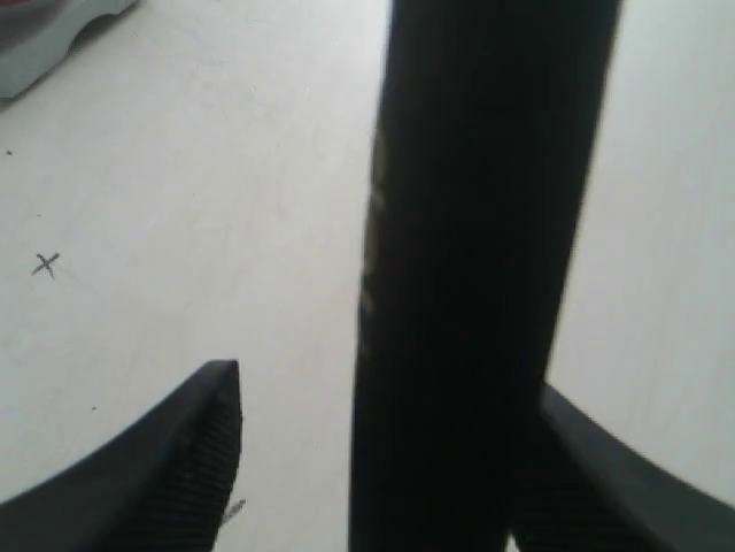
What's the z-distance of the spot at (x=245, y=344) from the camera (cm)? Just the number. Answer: 21
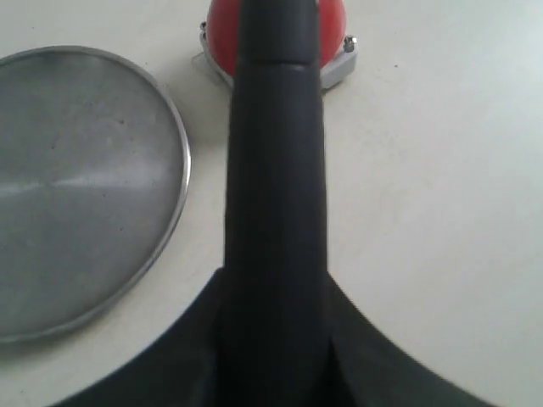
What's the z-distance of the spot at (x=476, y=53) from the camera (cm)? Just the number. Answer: 30
